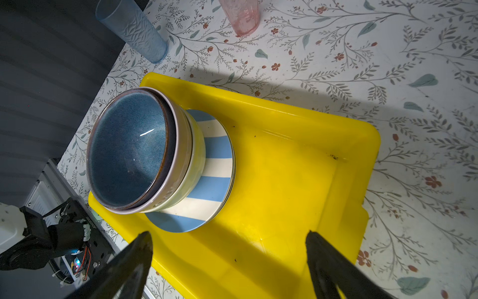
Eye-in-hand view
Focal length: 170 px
**Were the blue tumbler at pixel column 121, row 16 dragged directly away from the gripper, would it drift right or left in this view?**
left

**Horizontally speaking, is the blue tumbler at pixel column 121, row 16 between the pink tumbler at pixel column 241, row 10 and the right edge of the image?**
no

